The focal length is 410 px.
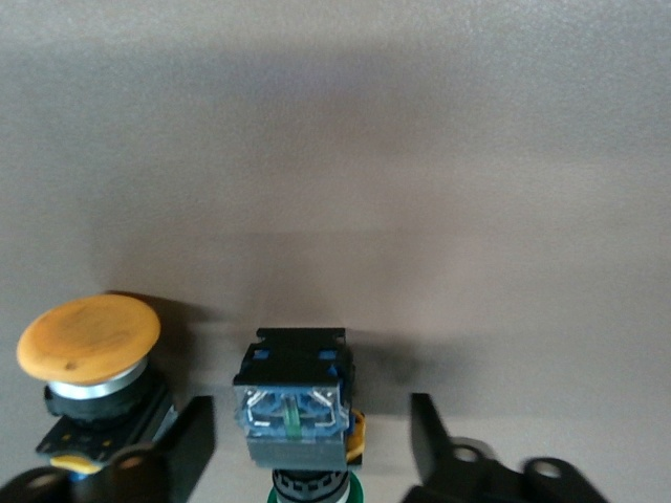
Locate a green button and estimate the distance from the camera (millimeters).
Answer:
[293,403], 124 millimeters

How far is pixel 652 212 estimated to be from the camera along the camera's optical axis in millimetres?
114

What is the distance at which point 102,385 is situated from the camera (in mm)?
124

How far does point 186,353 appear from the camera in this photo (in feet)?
0.509

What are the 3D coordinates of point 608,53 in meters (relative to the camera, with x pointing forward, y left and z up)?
(0.097, -0.065, 0.049)

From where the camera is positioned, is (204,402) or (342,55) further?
(204,402)

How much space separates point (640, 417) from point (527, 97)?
12.8 centimetres

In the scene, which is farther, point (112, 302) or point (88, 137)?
point (112, 302)

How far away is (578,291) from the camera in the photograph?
0.128 m

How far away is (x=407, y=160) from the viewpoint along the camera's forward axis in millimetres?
113

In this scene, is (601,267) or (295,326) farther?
(295,326)

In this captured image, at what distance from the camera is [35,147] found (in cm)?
12.0

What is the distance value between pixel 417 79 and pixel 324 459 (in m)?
0.119

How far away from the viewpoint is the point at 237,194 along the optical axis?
0.400 feet

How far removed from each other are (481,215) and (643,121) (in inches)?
1.79

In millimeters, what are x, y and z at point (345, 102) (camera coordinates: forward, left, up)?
(107, -2, 41)

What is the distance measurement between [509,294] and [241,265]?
8.7 cm

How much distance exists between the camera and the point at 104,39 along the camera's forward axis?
10.5 centimetres

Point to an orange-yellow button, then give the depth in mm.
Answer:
(90,337), 125 mm
